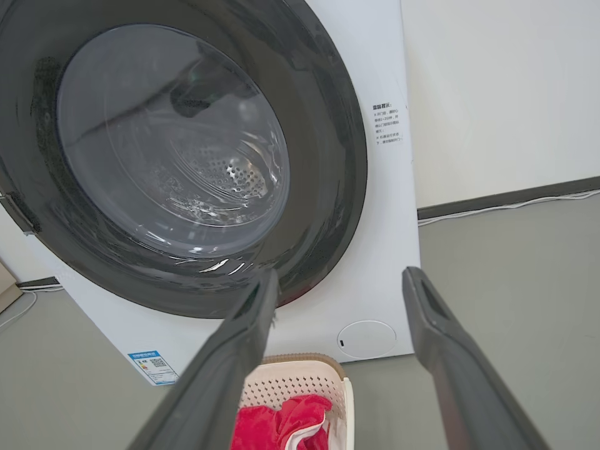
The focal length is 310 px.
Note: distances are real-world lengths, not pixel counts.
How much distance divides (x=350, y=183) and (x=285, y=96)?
11.7cm

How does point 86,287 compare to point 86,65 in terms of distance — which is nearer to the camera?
point 86,65

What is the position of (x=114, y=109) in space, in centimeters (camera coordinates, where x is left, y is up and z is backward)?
(23.4, 14.7, -40.4)

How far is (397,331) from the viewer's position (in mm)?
527

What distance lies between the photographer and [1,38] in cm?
31.3

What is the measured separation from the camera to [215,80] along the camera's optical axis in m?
0.367

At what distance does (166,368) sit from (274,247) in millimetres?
420

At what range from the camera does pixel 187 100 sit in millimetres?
397

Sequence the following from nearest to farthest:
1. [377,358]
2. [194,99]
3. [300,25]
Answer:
1. [300,25]
2. [194,99]
3. [377,358]

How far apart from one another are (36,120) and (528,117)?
2.772 ft

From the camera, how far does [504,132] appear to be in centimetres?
63.0

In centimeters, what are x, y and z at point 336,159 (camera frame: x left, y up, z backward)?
(-4.1, 7.3, -33.8)

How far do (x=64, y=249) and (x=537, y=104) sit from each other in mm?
902

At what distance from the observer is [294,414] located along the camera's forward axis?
1.521ft

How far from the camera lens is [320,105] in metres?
0.312

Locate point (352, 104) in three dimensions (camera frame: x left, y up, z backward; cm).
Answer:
(-5.4, 12.5, -31.0)

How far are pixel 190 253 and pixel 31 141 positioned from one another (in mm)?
239

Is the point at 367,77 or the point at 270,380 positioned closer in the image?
the point at 367,77

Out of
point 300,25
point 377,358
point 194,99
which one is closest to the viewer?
point 300,25

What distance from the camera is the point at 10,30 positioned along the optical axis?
309 millimetres

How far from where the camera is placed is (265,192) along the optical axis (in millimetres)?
435

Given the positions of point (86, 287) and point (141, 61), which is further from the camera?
point (86, 287)

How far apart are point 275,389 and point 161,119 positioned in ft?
1.497
